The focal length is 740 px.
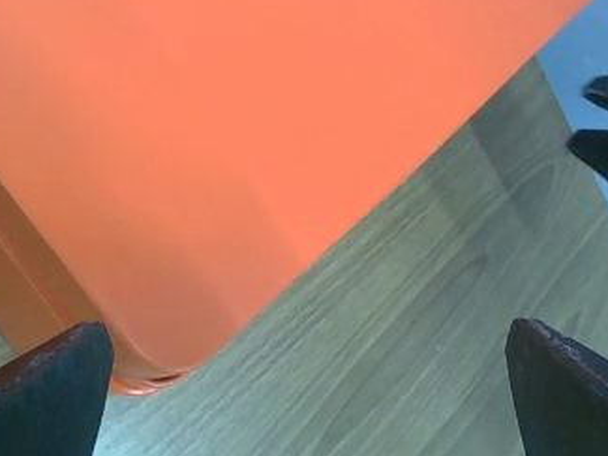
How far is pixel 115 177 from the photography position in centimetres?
17.9

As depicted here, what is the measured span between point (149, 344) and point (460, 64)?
0.533 feet

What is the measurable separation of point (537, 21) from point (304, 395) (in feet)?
0.607

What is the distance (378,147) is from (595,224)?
0.900ft

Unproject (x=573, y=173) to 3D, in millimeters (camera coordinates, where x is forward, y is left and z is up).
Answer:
(451, -166, 33)

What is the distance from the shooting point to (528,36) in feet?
1.003

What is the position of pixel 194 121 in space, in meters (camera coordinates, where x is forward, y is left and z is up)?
(0.196, 0.029, 0.028)

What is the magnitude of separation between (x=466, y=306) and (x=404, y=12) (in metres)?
0.162

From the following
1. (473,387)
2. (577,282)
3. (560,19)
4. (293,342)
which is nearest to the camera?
(293,342)

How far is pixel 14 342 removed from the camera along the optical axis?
221 millimetres

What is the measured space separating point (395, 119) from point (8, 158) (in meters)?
0.125

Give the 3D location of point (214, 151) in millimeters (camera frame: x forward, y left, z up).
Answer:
(197, 24, 20)

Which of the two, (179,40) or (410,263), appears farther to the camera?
(410,263)

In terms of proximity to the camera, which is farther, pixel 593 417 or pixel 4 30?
pixel 4 30

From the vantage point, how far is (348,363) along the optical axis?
309 mm

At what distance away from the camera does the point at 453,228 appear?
0.370 meters

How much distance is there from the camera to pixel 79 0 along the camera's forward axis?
0.605ft

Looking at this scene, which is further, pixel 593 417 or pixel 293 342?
pixel 293 342

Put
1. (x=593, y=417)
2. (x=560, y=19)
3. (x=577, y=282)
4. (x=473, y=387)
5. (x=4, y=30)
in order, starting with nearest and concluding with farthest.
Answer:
1. (x=593, y=417)
2. (x=4, y=30)
3. (x=560, y=19)
4. (x=473, y=387)
5. (x=577, y=282)

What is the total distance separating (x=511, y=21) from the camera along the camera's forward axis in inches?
11.81

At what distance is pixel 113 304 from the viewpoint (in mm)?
171

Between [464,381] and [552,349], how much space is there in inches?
9.40

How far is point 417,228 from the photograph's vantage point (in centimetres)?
35.4
